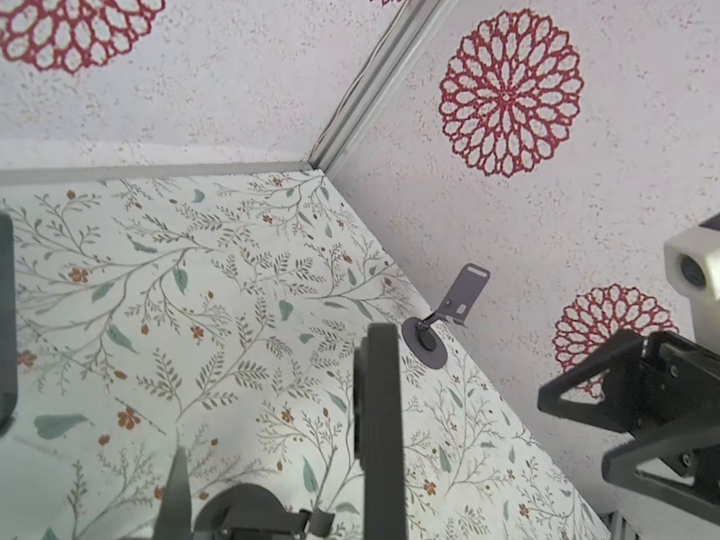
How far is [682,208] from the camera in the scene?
2.024 ft

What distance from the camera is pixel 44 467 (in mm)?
317

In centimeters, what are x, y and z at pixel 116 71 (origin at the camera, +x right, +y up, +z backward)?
(-23.6, 17.8, -50.7)

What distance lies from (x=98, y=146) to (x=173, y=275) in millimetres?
170

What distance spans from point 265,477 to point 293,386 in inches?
4.02

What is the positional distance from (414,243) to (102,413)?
1.858 feet

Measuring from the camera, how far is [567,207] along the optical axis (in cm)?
69.4

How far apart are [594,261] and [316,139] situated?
488 mm

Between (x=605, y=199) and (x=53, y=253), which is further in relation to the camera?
(x=605, y=199)

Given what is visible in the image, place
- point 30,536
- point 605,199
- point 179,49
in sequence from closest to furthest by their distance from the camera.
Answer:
point 30,536 → point 179,49 → point 605,199

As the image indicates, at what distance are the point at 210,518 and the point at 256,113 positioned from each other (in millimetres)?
504

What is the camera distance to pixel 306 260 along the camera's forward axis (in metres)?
0.645

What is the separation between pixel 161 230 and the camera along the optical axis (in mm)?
528

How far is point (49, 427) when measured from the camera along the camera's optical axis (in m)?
0.341

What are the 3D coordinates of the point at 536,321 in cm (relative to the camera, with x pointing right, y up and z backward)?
(27.8, -7.8, -74.6)

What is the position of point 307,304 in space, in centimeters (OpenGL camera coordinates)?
(-6.4, -4.2, -59.0)

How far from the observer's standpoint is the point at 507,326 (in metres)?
0.773

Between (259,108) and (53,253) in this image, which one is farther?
(259,108)

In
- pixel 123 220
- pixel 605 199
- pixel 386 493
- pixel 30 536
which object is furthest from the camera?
pixel 605 199

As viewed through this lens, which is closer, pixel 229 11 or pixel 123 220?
pixel 123 220

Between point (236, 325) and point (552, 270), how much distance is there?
1.557ft

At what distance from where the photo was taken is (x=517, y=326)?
763 mm

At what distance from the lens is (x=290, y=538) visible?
38.3 centimetres
